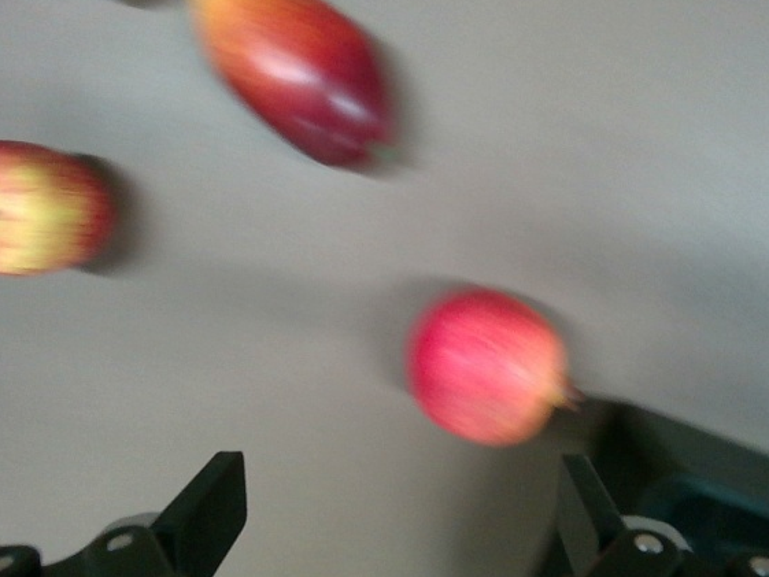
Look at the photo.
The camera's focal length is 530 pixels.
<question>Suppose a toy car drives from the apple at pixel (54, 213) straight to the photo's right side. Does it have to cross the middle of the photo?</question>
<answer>Yes.</answer>
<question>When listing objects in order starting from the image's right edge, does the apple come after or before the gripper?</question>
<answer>After.</answer>
